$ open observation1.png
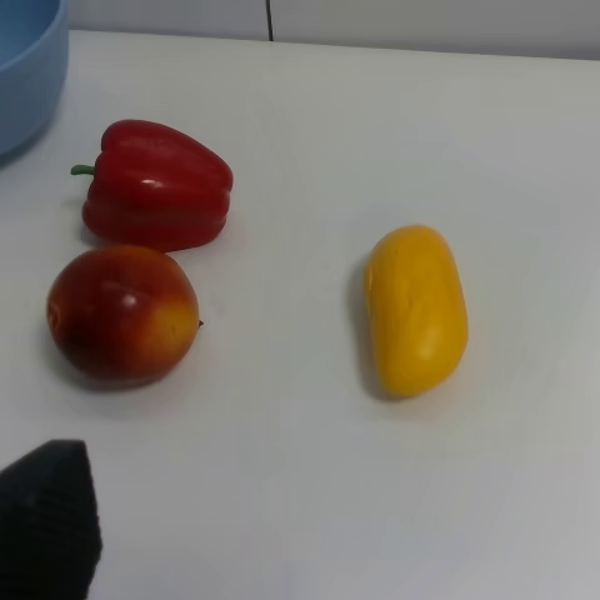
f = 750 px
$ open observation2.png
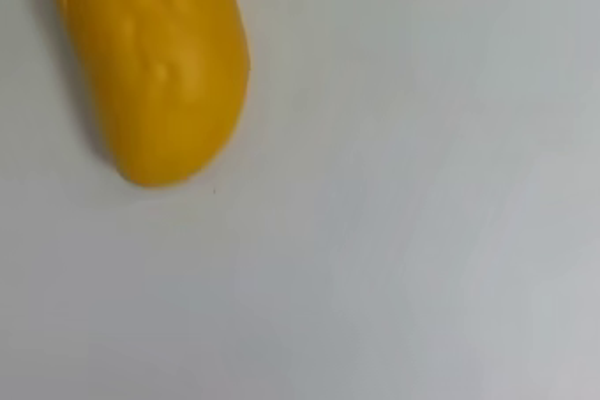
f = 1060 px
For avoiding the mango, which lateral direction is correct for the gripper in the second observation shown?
right

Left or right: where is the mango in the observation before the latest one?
right

